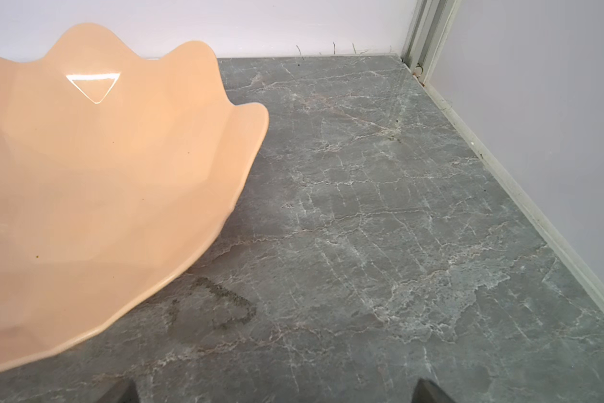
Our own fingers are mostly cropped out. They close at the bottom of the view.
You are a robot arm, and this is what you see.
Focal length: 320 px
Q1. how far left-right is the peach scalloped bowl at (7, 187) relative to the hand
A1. 18.2 cm left

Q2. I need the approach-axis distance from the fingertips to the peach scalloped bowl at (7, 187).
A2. about 14.1 cm

